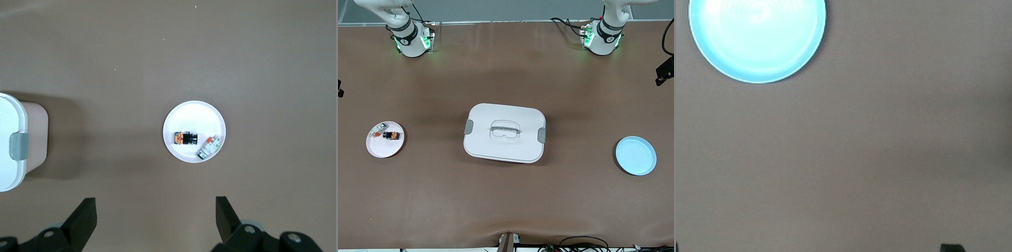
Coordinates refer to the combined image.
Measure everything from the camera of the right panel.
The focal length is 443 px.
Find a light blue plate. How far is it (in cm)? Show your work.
Position in the image: (758, 14)
Endpoints: (689, 13), (826, 13)
Apparent span = 826 − 689 = 137 px
Physical span ≈ 18.6 cm
Distance = focal length × physical span / apparent span = 443 × 18.6 / 137 = 60.1 cm
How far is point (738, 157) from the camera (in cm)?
64.0
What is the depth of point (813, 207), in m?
0.647
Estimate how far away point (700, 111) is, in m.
0.632
